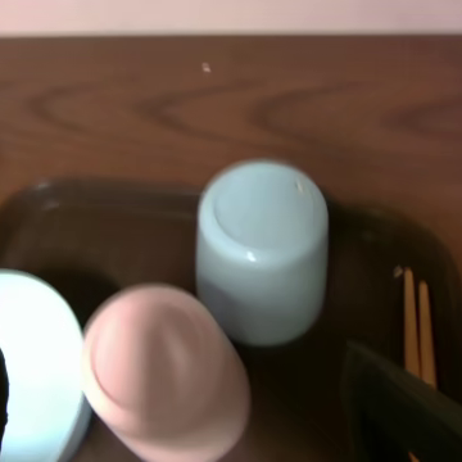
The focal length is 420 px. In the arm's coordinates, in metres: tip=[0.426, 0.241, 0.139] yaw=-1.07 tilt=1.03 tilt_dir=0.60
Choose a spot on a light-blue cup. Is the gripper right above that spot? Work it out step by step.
Light-blue cup: at (263, 207)
Spot straight below the gripper: (208, 425)
Gap right in the image ≈ 0.028 m
Gap up in the image ≈ 0.087 m
Image right, in the arm's axes = (cos(yaw), sin(yaw)) = (cos(-1.07), sin(-1.07)) = (0.480, -0.877)
Image up, in the arm's axes = (-sin(yaw), cos(yaw)) = (0.877, 0.480)
Move = gap right × image right + gap up × image up = 0.028 × (0.480, -0.877) + 0.087 × (0.877, 0.480) = (0.090, 0.017) m
New position = tip + move = (0.426, 0.241) + (0.090, 0.017) = (0.516, 0.258) m
Distance to move = √(0.090² + 0.017²) = 0.092 m
Lined up (within 0.02 m)? 0.092 ≥ 0.02, so no
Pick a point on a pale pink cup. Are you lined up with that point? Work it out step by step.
Pale pink cup: at (163, 371)
Spot straight below the gripper: (208, 425)
Gap right in the image ≈ -0.015 m
Gap up in the image ≈ 0.018 m
Image right, in the arm's axes = (cos(yaw), sin(yaw)) = (cos(-1.07), sin(-1.07)) = (0.480, -0.877)
Image up, in the arm's axes = (-sin(yaw), cos(yaw)) = (0.877, 0.480)
Move = gap right × image right + gap up × image up = -0.015 × (0.480, -0.877) + 0.018 × (0.877, 0.480) = (0.009, 0.022) m
New position = tip + move = (0.426, 0.241) + (0.009, 0.022) = (0.435, 0.263) m
Distance to move = √(0.009² + 0.022²) = 0.024 m
Lined up (within 0.02 m)? 0.024 ≥ 0.02, so no
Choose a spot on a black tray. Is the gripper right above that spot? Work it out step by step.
Black tray: at (98, 235)
Spot straight below the gripper: (208, 425)
Gap right in the image ≈ -0.081 m
Gap up in the image ≈ 0.135 m
Image right, in the arm's axes = (cos(yaw), sin(yaw)) = (cos(-1.07), sin(-1.07)) = (0.480, -0.877)
Image up, in the arm's axes = (-sin(yaw), cos(yaw)) = (0.877, 0.480)
Move = gap right × image right + gap up × image up = -0.081 × (0.480, -0.877) + 0.135 × (0.877, 0.480) = (0.080, 0.136) m
New position = tip + move = (0.426, 0.241) + (0.080, 0.136) = (0.506, 0.377) m
Distance to move = √(0.080² + 0.136²) = 0.158 m
Lined up (within 0.02 m)? 0.158 ≥ 0.02, so no
